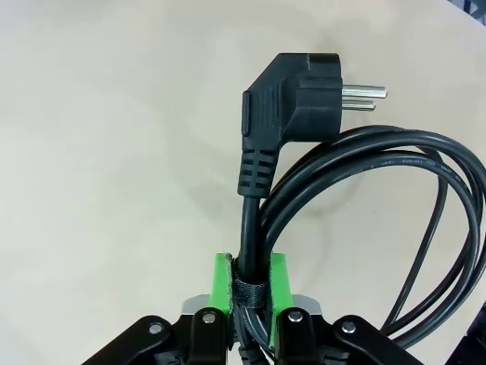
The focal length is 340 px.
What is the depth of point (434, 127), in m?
0.253
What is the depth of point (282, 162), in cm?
26.6
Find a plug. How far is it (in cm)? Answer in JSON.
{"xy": [294, 103], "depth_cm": 11.2}
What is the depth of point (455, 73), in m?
0.240
